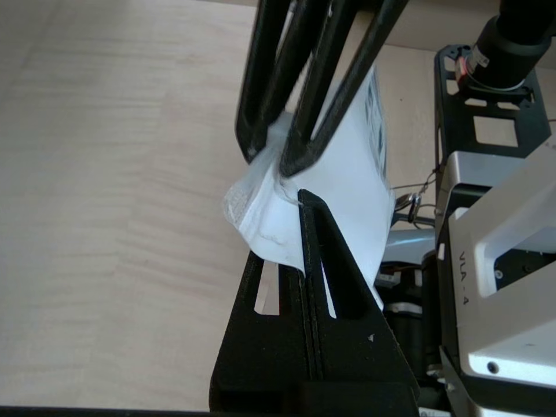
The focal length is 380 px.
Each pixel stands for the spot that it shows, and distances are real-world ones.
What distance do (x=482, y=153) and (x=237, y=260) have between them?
42.9cm

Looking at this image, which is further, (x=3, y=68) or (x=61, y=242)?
(x=3, y=68)

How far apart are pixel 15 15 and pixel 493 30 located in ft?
1.893

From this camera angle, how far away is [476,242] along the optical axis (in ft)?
1.417

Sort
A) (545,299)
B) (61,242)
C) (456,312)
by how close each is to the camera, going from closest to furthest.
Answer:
(61,242) < (545,299) < (456,312)

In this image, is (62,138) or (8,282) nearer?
(8,282)

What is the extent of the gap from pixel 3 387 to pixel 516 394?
18.16 inches

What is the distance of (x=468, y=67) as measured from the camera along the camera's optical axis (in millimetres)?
569

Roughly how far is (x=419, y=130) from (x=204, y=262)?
1246 millimetres

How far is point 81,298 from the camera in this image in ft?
0.781

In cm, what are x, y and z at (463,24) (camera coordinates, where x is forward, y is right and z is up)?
(137.3, 66.6, 66.4)

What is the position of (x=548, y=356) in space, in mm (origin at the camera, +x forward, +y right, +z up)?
(379, 268, -147)

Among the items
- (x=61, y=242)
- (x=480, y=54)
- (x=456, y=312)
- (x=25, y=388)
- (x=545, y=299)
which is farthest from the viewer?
(x=480, y=54)

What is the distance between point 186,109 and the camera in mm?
318

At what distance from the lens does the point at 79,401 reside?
0.683ft

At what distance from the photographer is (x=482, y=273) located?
0.421 meters

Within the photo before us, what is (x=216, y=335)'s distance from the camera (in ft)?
0.773

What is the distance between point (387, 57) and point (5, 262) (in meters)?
1.520

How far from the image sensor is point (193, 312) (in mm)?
241

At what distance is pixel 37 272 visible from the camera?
0.243m

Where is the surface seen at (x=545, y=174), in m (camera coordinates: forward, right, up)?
(0.326, 0.228, 0.029)

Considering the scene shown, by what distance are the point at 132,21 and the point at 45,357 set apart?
1.013 ft

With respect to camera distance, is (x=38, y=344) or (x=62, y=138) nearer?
(x=38, y=344)
